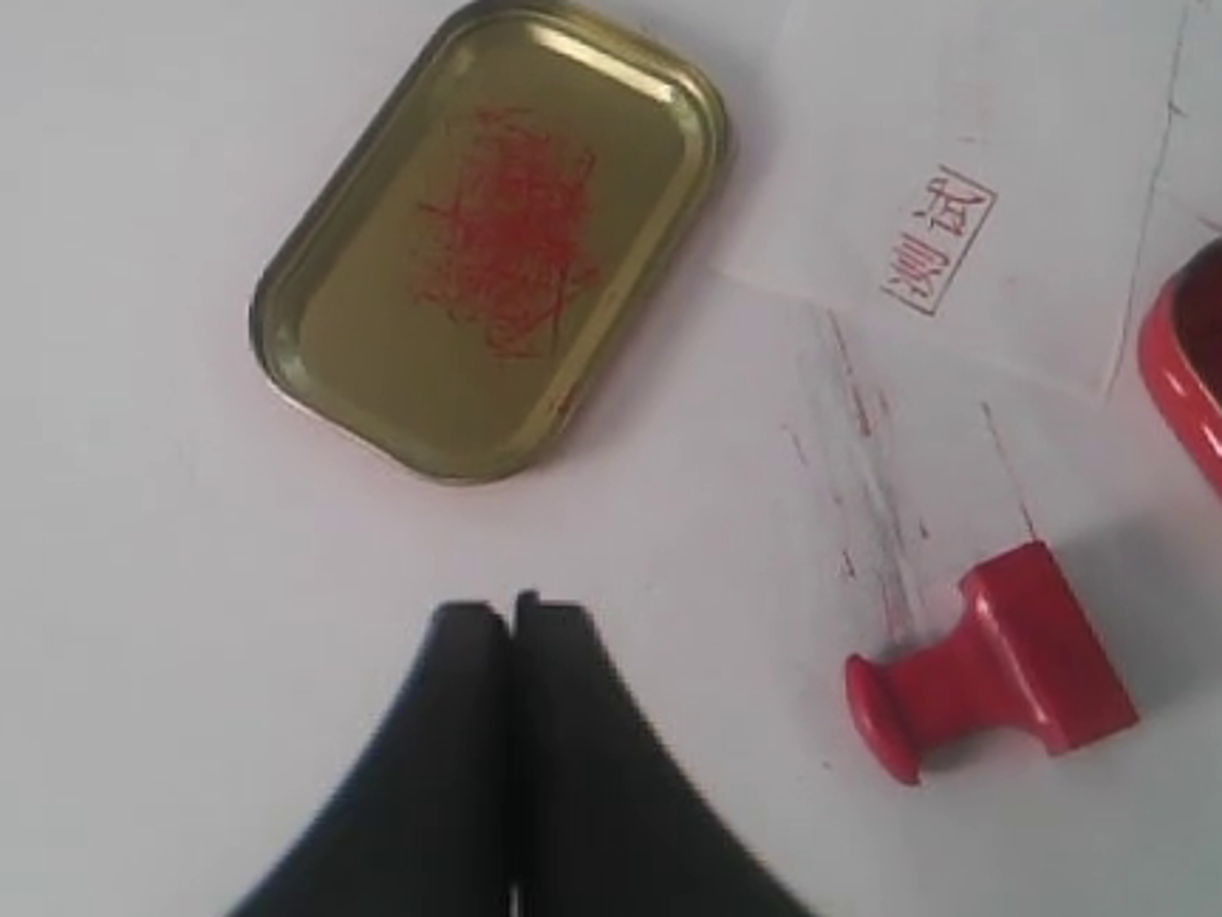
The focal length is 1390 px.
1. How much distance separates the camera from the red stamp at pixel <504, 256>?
Around 14.0 inches
